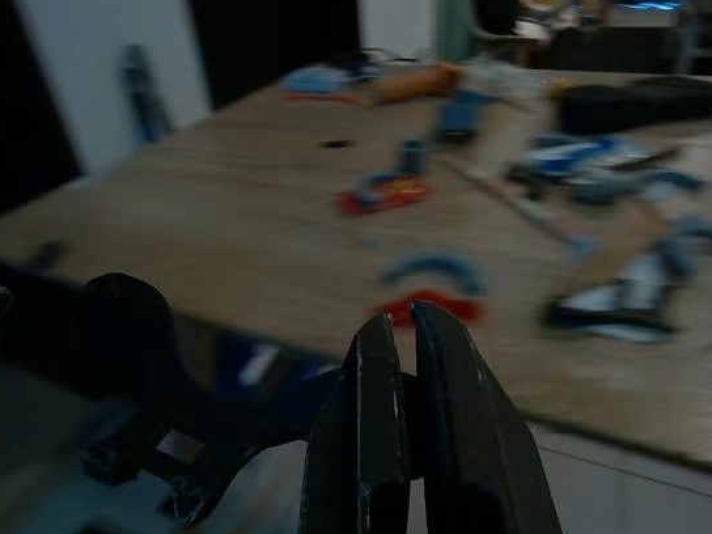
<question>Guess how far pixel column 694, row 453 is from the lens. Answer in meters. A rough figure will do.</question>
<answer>0.24 meters.</answer>
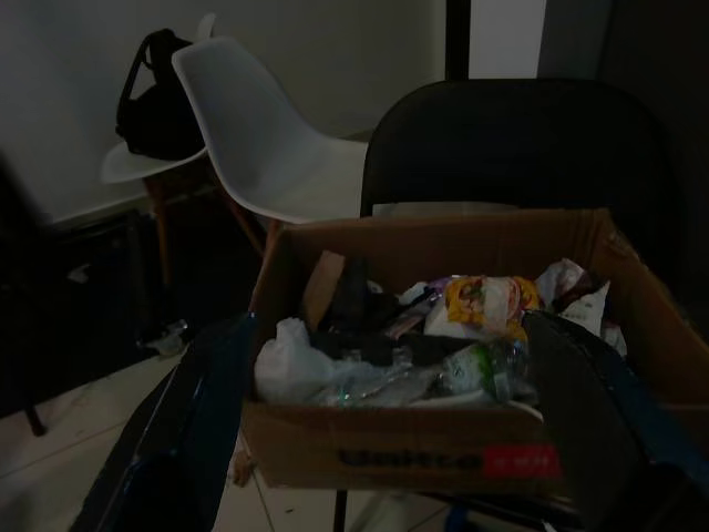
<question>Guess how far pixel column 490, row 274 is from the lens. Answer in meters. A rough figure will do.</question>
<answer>0.64 meters.</answer>
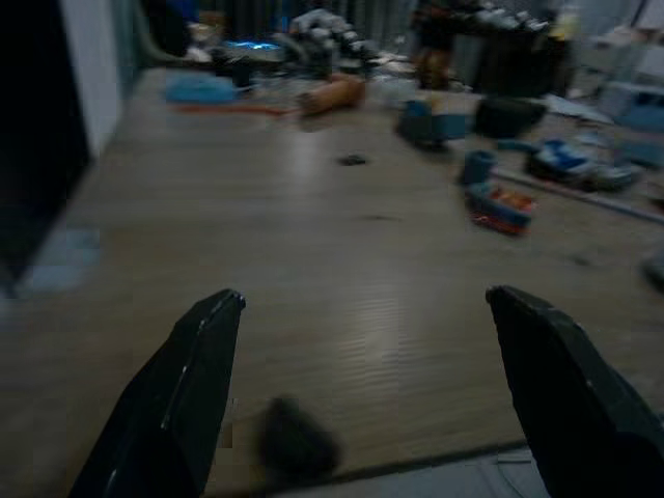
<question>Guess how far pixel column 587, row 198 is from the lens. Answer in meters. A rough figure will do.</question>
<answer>0.38 meters.</answer>
